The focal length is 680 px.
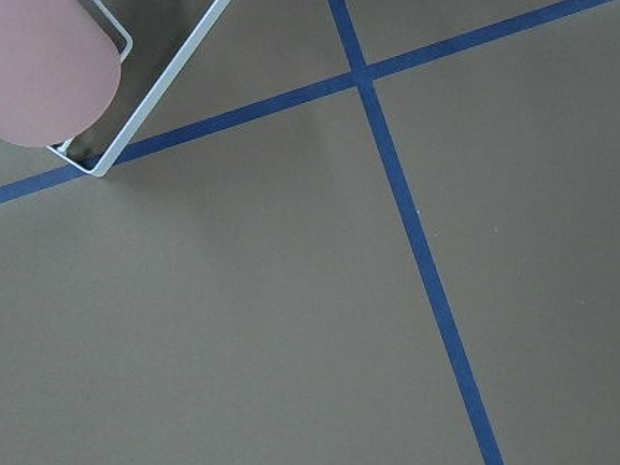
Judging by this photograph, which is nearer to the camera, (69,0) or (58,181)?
(69,0)

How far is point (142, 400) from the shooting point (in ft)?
1.358

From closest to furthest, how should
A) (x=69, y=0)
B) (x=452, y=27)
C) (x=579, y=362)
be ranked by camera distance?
(x=69, y=0) → (x=579, y=362) → (x=452, y=27)

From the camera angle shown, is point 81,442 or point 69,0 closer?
point 69,0

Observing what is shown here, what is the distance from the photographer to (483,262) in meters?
0.397

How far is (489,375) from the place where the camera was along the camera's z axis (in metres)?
0.391

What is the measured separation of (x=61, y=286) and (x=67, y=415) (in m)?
0.076

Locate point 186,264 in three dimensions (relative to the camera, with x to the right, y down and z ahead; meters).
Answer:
(-0.074, 0.019, 0.418)

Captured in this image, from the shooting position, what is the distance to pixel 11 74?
31.8 cm

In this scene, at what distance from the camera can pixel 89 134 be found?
1.409ft

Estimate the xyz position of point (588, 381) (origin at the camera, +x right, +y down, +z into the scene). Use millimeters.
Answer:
(159, 86, 384)

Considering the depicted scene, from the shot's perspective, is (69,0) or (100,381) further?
(100,381)

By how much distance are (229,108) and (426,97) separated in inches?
4.78

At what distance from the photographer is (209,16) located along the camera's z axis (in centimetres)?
42.4

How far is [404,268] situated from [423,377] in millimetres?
64

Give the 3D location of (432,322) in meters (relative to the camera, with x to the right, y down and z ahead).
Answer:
(0.071, 0.053, 0.398)

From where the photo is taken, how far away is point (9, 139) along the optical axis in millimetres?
359

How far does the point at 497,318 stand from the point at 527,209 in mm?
67

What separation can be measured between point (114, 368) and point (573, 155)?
30.1 cm

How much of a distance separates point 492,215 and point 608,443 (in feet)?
0.473

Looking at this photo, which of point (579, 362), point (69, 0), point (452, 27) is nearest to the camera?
point (69, 0)

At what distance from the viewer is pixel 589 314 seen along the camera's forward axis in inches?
15.25

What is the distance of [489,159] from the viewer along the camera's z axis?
1.318 feet
